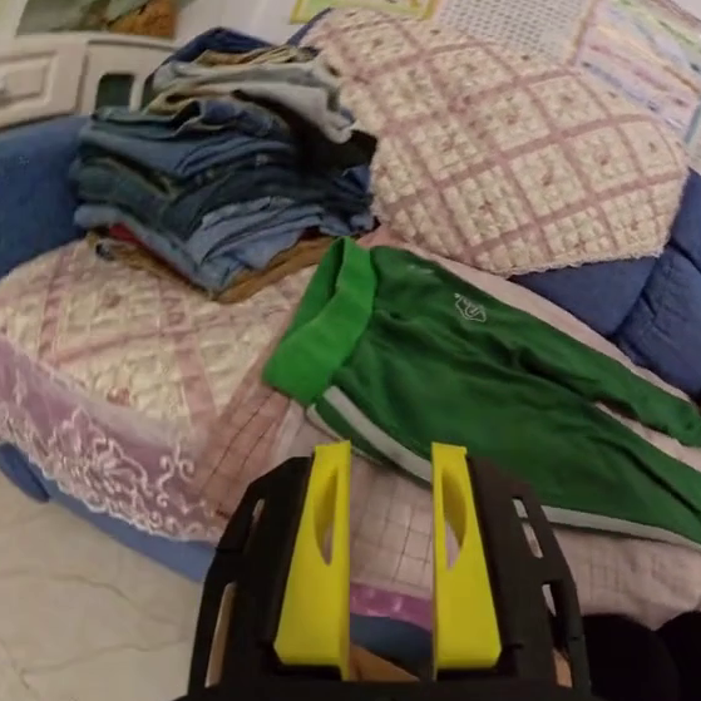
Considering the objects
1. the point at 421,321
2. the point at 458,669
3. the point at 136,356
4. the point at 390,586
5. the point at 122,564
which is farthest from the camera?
the point at 122,564

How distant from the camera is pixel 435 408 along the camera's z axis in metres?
0.413

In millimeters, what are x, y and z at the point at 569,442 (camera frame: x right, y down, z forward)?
(318, 118, 436)

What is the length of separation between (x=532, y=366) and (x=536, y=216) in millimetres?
543

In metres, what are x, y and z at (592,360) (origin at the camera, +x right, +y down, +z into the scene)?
(0.552, -0.007, 0.702)

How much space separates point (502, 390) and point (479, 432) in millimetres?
116

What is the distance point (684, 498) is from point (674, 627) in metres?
0.271

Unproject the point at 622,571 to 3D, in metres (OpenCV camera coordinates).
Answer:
(0.328, 0.244, 0.281)

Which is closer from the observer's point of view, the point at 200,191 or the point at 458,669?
the point at 458,669

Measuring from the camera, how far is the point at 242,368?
420mm

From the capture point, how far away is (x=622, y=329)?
950 mm

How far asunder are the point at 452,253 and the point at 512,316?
1.066ft

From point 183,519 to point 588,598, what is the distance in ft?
1.466

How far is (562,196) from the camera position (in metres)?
0.838

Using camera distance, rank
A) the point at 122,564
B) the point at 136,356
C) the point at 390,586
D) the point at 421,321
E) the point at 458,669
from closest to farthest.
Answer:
the point at 458,669 → the point at 390,586 → the point at 136,356 → the point at 421,321 → the point at 122,564

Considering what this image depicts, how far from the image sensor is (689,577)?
281 millimetres

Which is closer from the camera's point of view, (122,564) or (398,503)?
(398,503)

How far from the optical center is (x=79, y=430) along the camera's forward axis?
0.333 m

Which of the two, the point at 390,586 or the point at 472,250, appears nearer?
the point at 390,586

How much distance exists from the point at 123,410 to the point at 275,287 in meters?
0.345

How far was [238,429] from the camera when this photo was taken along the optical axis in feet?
1.123

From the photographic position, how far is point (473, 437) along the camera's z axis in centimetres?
38.9

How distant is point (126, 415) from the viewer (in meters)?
0.349
